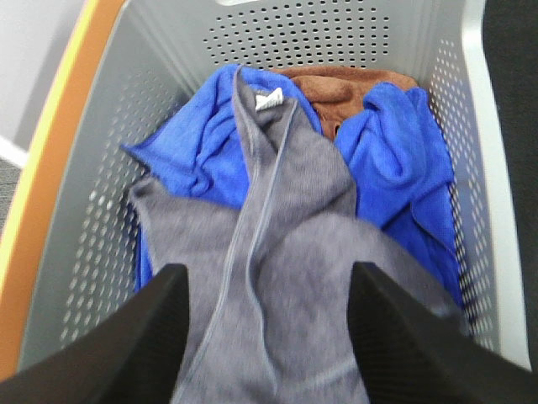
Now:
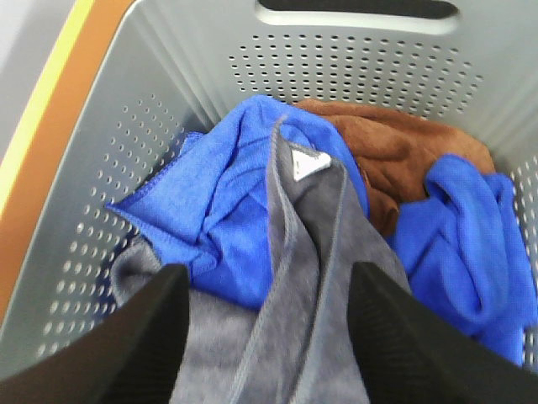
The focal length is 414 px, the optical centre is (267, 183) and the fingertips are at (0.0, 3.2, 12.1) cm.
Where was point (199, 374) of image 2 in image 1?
[202, 258]
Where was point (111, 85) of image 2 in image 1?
[116, 57]
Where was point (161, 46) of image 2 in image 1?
[151, 33]
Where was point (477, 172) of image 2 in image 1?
[398, 89]
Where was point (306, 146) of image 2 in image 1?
[266, 92]
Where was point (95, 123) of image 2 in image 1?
[106, 84]
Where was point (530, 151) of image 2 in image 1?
[433, 64]
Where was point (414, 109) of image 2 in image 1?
[353, 62]
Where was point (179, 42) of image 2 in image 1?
[164, 30]
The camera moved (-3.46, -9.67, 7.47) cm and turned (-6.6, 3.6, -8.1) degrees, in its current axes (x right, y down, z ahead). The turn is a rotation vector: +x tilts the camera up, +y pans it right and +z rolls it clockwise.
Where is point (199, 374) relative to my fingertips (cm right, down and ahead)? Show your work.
In image 1: (202, 258)
Lens distortion: small
Corrected for the turn = (202, 258) rotated by (6.6, -3.6, 8.1) degrees = (170, 199)
Disparity in y = 199 − 374 = -175 px
Pixels from centre = 199 − 183 = 16 px
Depth = (focal length × move down − pixels from centre × move ahead) ÷ disparity = (414 × (-9.67) − 16 × 7.47) ÷ (-175) = (-4003.38 − 119.52) ÷ (-175) = -4122.9 ÷ (-175) = 23.6 cm
Right of the camera ≈ -3.8 cm
Down from the camera ≈ 10.7 cm
Offset = (right, down, depth) − fingertips = (-3.8, 10.7, 23.6) − (0.0, 3.2, 12.1) = (-3.8, 7.5, 11.5) cm
Would closing now pinch that exact spot? no
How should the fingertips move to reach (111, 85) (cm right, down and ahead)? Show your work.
In image 1: (116, 57)
Lens distortion: small
Corrected for the turn = (116, 57) rotated by (6.6, -3.6, 8.1) degrees = (102, -25)
Disparity in y = -25 − 85 = -110 px
Pixels from centre = -25 − 183 = -208 px
Depth = (focal length × move down − pixels from centre × move ahead) ÷ disparity = (414 × (-9.67) − (-208) × 7.47) ÷ (-110) = (-4003.38 − (-1553.76)) ÷ (-110) = -2449.62 ÷ (-110) = 22.3 cm
Right of the camera = (x − centre x) × depth ÷ focal length = (111 − 267) × 22.3 ÷ 414 = -8.4 cm
Down from the camera = (y − centre y) × depth ÷ focal length = (85 − 183) × 22.3 ÷ 414 = -5.3 cm
Offset = (right, down, depth) − fingertips = (-8.4, -5.3, 22.3) − (0.0, 3.2, 12.1) = (-8.4, -8.5, 10.2) cm
Would closing now pinch that exact spot? no
